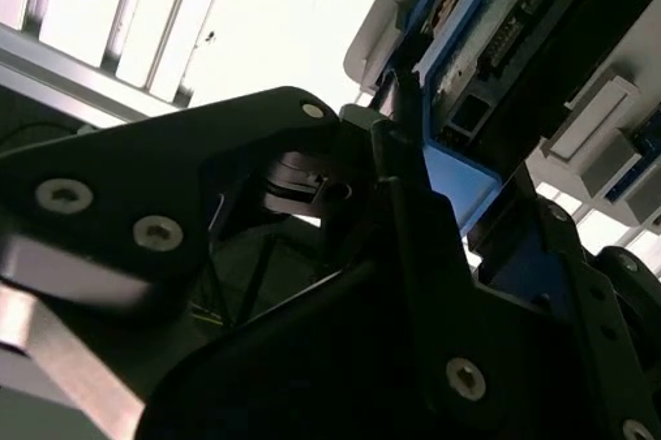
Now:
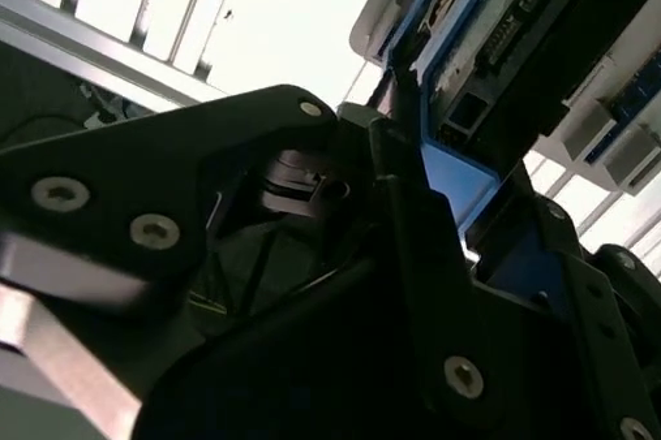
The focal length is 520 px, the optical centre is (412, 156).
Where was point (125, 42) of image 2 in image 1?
[96, 67]
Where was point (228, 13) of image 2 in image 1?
[210, 35]
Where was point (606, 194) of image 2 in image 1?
[626, 229]
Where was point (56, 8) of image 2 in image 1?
[18, 30]
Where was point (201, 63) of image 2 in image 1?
[181, 88]
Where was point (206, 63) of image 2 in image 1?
[187, 88]
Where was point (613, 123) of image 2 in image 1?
[638, 157]
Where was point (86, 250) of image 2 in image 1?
on the gripper
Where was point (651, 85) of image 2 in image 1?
out of view
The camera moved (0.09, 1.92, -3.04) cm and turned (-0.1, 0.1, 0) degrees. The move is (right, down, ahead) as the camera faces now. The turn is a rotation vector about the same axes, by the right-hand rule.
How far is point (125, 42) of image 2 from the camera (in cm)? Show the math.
In image 1: (96, 67)
Lens distortion: small
Corrected for the turn = (96, 67) rotated by (0.1, -0.1, 0) degrees = (95, 66)
Disparity in x = 95 − 125 = -30 px
Pixels from centre = 95 − 412 = -317 px
Depth = (focal length × move right − pixels from centre × move ahead) / disparity = (520 × 0.09 − (-317) × (-3.04)) / (-30) = (46.8 − 963.68) / (-30) = -916.88 / (-30) = 30.6 cm
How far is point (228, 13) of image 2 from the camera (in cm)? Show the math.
In image 1: (210, 35)
Lens distortion: small
Corrected for the turn = (210, 35) rotated by (0.1, -0.1, 0) degrees = (209, 34)
Disparity in y = 34 − 13 = 21 px
Pixels from centre = 34 − 156 = -122 px
Depth = (focal length × move down − pixels from centre × move ahead) / disparity = (520 × 1.92 − (-122) × (-3.04)) / 21 = (998.4 − 370.88) / 21 = 627.52 / 21 = 29.9 cm
